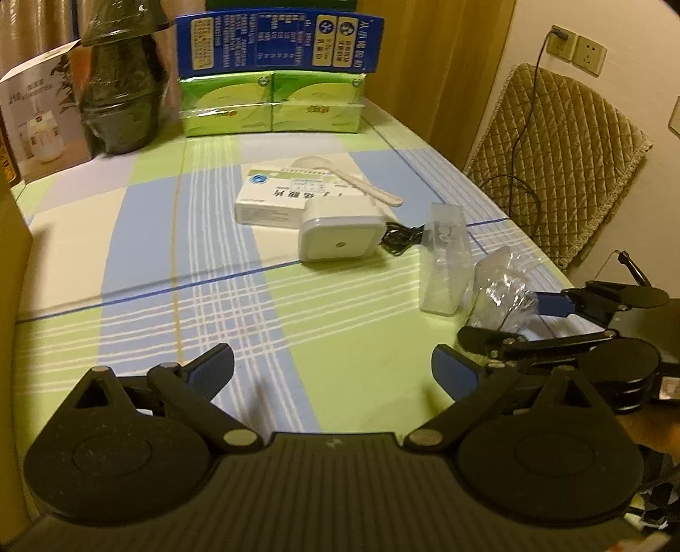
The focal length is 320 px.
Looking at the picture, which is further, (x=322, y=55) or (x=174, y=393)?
(x=322, y=55)

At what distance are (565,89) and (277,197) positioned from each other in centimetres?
73.2

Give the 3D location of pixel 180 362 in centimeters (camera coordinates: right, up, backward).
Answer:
(-10.4, -6.2, -19.3)

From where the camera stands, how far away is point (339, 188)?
303 millimetres

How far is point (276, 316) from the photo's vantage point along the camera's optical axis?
0.753ft

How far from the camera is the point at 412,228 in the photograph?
0.993 feet

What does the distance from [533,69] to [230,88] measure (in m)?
0.720

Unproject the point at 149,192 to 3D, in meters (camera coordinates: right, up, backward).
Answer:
(-0.209, 0.090, -0.311)

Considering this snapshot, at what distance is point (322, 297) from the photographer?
9.72 inches

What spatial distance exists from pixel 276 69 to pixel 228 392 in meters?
0.395

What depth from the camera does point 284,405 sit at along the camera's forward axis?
184mm

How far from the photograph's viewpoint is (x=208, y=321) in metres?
0.218

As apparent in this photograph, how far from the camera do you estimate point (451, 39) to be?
589 millimetres

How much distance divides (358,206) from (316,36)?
28.7cm

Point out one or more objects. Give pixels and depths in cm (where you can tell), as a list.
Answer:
- black cord (400, 239)
- flat white medicine carton (281, 199): 28.2 cm
- blue printed carton (276, 43): 33.4 cm
- pale plastic spoon (377, 192)

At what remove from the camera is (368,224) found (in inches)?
9.11

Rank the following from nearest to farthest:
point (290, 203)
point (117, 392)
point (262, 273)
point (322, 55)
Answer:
point (117, 392) < point (262, 273) < point (290, 203) < point (322, 55)

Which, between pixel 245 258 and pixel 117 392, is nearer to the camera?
pixel 117 392
